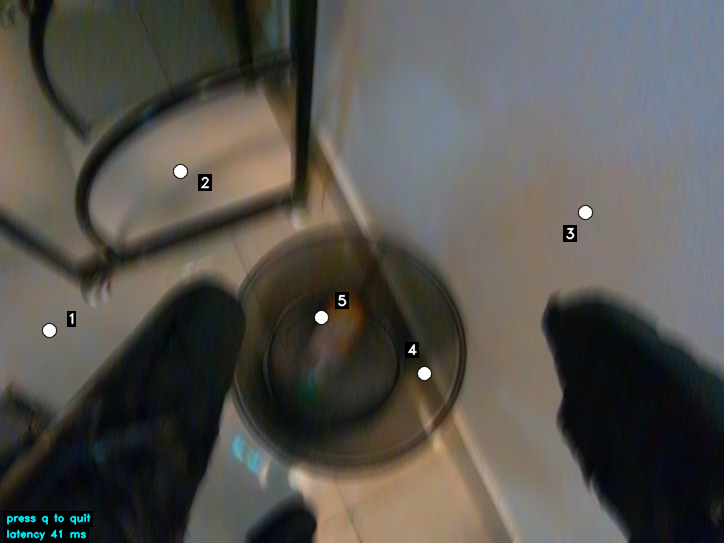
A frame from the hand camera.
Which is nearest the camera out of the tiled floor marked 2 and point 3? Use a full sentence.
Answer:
Of point 3 and the tiled floor marked 2, the one nearer the lens is point 3.
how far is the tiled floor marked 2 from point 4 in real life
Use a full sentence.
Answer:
The segment joining point 4 and the tiled floor marked 2 has a length of 19.2 inches.
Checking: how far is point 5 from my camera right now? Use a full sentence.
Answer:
Point 5 appears at a camera distance of 28.7 inches.
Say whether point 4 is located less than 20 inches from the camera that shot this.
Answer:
no
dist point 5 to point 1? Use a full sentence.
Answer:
The vector from point 5 to point 1 has a length of 15.7 inches.
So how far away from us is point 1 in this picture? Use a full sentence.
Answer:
Point 1 has a depth from the camera of 26.4 inches.
